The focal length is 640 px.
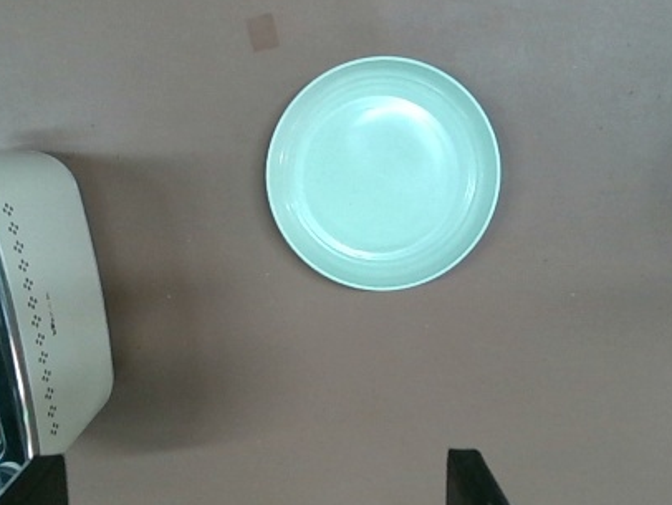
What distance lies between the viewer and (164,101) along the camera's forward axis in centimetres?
55.6

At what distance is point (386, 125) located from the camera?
1.827ft

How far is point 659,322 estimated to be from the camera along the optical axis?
60.2 cm

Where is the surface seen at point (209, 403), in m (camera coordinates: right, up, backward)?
(-0.119, -0.141, -0.604)

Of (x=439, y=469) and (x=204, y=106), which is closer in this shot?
(x=204, y=106)

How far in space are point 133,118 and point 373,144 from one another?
0.21 metres

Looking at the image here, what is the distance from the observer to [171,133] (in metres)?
0.56

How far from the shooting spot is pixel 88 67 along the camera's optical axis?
1.801 feet

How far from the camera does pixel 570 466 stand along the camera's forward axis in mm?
623

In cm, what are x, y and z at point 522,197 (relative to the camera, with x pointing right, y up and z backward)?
(16.5, 4.9, -58.0)

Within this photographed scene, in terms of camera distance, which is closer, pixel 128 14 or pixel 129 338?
pixel 128 14

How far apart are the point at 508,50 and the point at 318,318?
0.955ft

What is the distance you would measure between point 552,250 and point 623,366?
0.424 ft

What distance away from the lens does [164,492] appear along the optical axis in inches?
24.32

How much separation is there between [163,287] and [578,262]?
14.88 inches

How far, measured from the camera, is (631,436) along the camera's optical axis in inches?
24.40

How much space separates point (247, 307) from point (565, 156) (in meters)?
0.32

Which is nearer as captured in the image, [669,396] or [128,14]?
[128,14]

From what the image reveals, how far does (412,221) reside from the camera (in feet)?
1.88

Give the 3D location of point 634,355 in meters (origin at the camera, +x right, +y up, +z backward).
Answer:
(0.274, -0.094, -0.607)

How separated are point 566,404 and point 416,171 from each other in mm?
261
